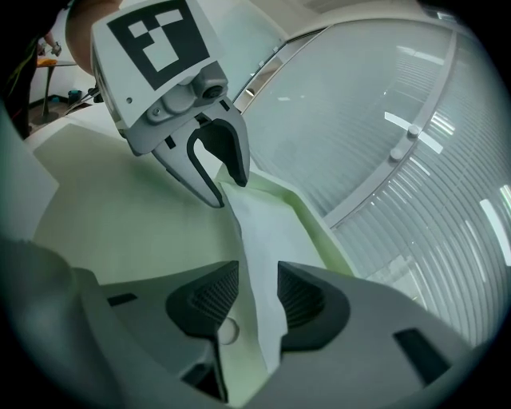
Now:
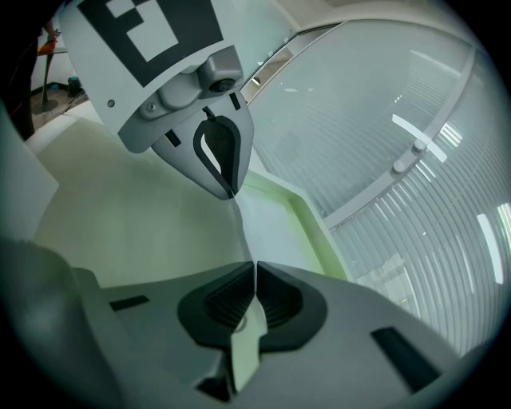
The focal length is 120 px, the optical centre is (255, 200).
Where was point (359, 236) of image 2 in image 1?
[363, 232]
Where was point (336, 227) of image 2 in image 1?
[338, 225]
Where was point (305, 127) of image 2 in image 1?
[298, 129]
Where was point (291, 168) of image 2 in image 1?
[287, 170]
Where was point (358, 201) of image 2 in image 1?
[357, 196]
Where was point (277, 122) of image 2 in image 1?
[271, 127]
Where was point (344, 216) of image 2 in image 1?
[345, 213]
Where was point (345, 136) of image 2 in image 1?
[338, 133]
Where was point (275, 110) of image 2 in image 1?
[268, 116]
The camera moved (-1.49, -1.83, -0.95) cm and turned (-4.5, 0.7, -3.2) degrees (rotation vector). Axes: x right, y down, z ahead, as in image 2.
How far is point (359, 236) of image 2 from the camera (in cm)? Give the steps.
In image 1: (363, 232)
Lens distortion: too large to triangulate
Depth ≈ 23.1 cm
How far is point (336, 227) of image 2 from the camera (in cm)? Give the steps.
In image 1: (338, 225)
Lens distortion: too large to triangulate
Depth ≈ 28.1 cm
